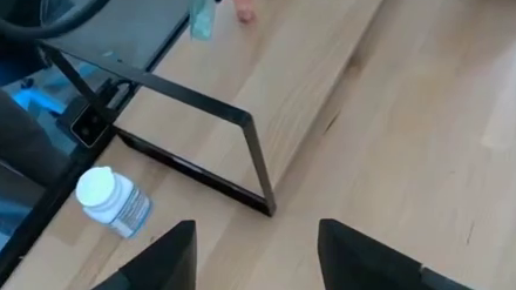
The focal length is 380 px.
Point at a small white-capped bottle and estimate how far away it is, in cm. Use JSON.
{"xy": [116, 203], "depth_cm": 35.8}
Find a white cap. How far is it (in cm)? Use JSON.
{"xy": [95, 186], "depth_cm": 35.0}
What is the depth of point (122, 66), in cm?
27.5
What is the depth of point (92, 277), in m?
0.400
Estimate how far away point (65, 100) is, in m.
1.518
